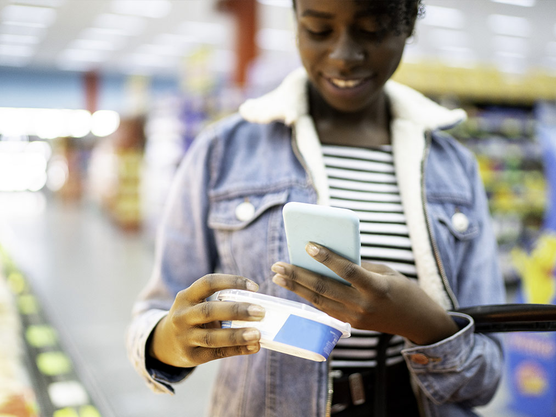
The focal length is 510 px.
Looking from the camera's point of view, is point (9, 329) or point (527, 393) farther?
point (527, 393)

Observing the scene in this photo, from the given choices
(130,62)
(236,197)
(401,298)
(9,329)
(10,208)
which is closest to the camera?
(401,298)

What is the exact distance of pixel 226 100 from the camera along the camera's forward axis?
18.2ft

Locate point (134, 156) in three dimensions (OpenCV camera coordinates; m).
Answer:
(-2.53, -0.92, 8.86)

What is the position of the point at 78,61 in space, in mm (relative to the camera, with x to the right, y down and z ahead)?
(-6718, -4951, 16916)

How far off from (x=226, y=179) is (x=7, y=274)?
303cm

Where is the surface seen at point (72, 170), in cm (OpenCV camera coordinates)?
(-579, -108, 1414)

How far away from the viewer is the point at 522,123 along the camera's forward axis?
6.10m

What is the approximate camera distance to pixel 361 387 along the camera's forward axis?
969mm

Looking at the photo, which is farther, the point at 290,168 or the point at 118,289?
the point at 118,289

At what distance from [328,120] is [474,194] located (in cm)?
36

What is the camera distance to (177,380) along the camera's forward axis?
901 millimetres

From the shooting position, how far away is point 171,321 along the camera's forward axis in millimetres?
736

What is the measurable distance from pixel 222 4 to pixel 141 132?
261 centimetres

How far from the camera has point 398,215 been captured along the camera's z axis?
1017mm

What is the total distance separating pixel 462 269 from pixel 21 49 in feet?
54.4

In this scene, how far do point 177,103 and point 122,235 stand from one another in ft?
10.5

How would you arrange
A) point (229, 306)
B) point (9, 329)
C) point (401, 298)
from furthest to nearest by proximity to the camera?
point (9, 329) → point (401, 298) → point (229, 306)

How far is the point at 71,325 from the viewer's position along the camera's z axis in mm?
4154

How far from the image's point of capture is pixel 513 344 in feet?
11.2

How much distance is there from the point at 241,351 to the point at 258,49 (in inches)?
315

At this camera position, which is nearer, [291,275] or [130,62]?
[291,275]

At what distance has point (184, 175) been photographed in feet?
3.44
